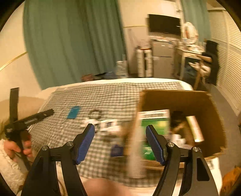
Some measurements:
- distance camera the green carton at column 155, row 120
(in millimetres) Roughly is fine. Just the number.
= 248
- What depth does the camera see the pale tube at column 195, row 127 at (millimetres)? Roughly is fine. Just the number.
= 223
- What depth would a depth sensor at the camera report for the point at column 172, row 44 (millimetres)? Roughly is fine. Just the number.
= 1314
- What's the depth to the point at column 185, row 137 (millimetres)? Roughly is fine. Just the number.
= 260
- is the camera less than 200 mm away from the box at column 177, row 98
= no
